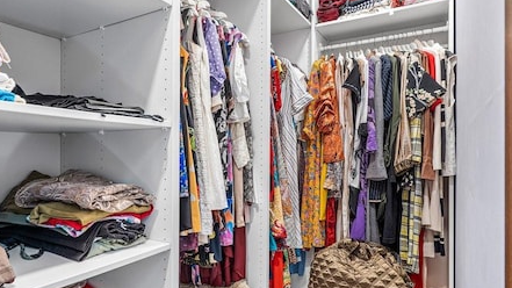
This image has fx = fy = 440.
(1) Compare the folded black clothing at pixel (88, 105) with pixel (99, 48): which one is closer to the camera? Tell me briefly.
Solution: The folded black clothing at pixel (88, 105).
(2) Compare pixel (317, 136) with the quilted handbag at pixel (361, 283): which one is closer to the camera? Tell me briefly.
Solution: The quilted handbag at pixel (361, 283).
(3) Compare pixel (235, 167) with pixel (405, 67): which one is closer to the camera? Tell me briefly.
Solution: Pixel (235, 167).
